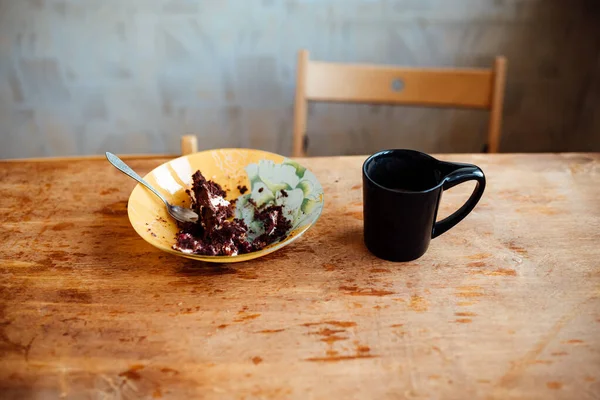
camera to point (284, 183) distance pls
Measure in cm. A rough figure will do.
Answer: 97 centimetres
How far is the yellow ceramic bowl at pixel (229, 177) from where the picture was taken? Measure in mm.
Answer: 1001 millimetres
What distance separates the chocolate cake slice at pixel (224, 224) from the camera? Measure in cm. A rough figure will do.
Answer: 89 centimetres
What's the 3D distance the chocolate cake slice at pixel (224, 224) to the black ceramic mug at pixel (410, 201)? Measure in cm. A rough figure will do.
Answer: 22 centimetres
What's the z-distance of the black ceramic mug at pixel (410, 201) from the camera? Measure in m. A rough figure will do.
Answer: 0.82 metres
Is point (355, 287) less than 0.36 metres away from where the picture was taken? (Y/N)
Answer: N
